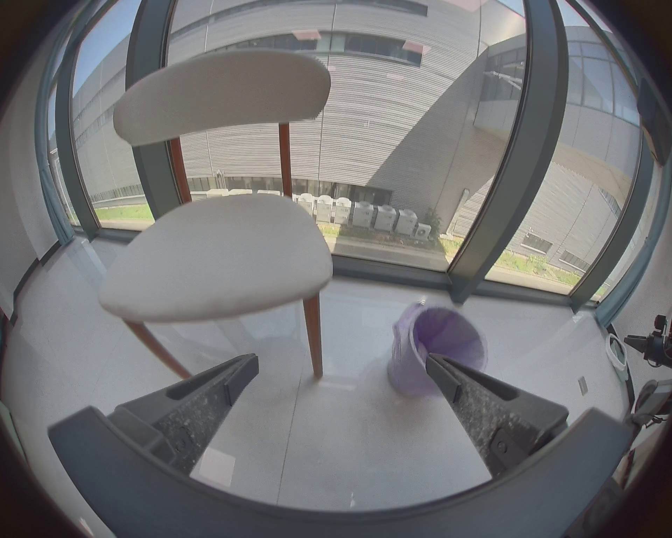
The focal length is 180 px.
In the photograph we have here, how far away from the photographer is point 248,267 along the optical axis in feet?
0.723

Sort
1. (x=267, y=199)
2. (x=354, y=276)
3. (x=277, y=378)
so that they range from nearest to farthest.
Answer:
(x=267, y=199)
(x=277, y=378)
(x=354, y=276)

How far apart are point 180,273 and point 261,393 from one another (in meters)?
0.440

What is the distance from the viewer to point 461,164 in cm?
53.0

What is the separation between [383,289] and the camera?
31.96 inches

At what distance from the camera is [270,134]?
54.5 centimetres

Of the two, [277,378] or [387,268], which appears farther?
[387,268]

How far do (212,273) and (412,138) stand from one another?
68.4 cm

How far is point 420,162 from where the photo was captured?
1.837 feet

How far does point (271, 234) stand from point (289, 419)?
0.490m

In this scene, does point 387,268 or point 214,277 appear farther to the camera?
point 387,268

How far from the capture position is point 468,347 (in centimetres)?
41.1

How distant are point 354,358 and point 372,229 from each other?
519 millimetres

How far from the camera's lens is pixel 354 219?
75.0cm

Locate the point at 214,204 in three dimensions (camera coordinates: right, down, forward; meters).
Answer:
(-0.269, -0.145, 0.347)

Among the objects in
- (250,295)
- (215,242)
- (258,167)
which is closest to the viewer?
(250,295)

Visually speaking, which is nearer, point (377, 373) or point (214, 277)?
point (214, 277)

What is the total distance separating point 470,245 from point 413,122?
1.802ft

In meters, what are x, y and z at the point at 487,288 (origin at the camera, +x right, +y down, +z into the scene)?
(0.826, 0.102, 0.822)

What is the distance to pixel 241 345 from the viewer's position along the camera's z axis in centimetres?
55.3

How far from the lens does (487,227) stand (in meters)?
0.592

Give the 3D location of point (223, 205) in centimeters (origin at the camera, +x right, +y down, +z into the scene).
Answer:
(-24.2, -14.1, 34.5)

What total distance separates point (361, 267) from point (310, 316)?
564 mm
